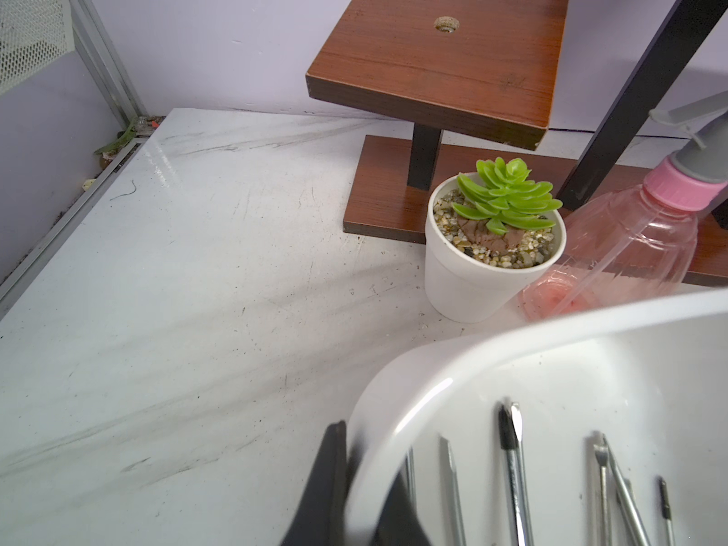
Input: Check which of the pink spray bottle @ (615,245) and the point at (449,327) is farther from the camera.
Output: The point at (449,327)
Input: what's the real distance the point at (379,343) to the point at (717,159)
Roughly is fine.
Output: Roughly 22 cm
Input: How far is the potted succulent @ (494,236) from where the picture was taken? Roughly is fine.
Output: Roughly 21 cm
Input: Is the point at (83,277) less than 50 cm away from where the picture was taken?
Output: Yes
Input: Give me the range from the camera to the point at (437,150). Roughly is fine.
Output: Roughly 30 cm
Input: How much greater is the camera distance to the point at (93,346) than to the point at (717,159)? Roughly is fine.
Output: Roughly 9 cm
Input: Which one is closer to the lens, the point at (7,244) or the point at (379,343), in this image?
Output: The point at (379,343)
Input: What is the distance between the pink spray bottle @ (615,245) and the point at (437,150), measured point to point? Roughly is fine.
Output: Roughly 16 cm
